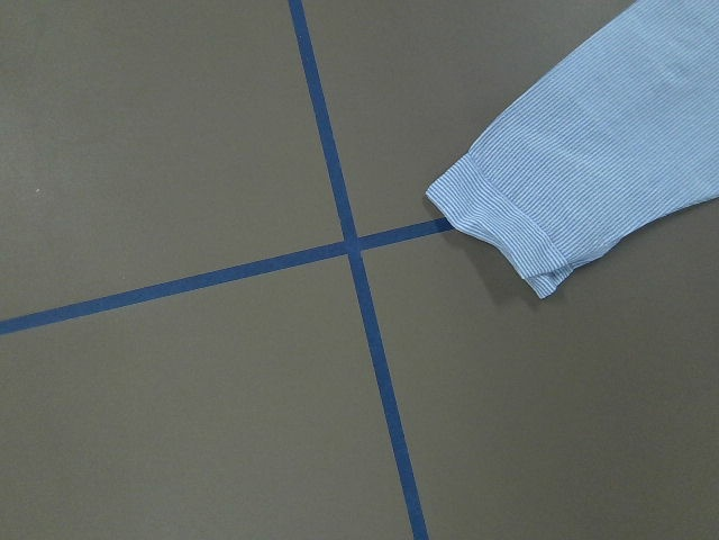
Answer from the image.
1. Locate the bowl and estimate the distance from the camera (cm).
not in view
2. Give the pixel coordinates of a cuff.
(506,226)
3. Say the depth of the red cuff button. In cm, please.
no red cuff button in this image
4. Estimate the distance from the camera to the spot at (402,516). In cm, please.
36.6 cm
5. From the camera, how far is the spot at (555,131) in cm?
38.7 cm
